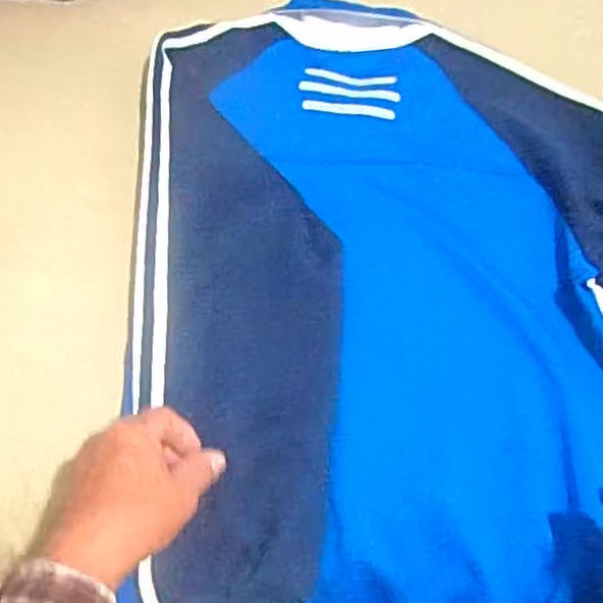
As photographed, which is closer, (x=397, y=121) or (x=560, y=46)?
(x=397, y=121)

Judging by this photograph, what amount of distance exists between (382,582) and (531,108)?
50.3cm

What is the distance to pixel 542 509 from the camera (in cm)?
58.4

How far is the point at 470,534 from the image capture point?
58.7 centimetres

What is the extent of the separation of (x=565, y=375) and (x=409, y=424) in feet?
0.47

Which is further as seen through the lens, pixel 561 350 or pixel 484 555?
pixel 561 350

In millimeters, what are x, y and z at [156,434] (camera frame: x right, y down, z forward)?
(-99, 92, 502)

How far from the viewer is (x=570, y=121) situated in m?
0.75

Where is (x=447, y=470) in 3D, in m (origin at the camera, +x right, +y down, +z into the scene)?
(0.124, 0.143, 0.605)

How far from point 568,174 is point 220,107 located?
1.178ft

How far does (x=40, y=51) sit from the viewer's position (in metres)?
0.95

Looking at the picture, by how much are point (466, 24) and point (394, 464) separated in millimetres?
579

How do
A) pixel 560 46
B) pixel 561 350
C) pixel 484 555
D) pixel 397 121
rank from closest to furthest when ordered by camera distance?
pixel 484 555 < pixel 561 350 < pixel 397 121 < pixel 560 46

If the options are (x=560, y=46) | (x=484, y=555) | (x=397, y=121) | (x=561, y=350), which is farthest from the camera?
(x=560, y=46)

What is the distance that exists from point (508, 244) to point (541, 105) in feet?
0.59

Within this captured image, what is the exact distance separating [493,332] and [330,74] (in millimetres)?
341

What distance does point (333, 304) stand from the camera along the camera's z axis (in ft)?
2.11

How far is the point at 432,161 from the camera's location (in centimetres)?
74.9

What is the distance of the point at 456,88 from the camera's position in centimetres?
79.6

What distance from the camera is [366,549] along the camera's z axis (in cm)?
57.3

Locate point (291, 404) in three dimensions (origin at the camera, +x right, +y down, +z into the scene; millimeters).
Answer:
(-7, 87, 610)

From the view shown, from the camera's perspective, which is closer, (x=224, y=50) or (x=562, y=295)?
(x=562, y=295)

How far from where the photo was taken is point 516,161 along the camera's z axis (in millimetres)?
731
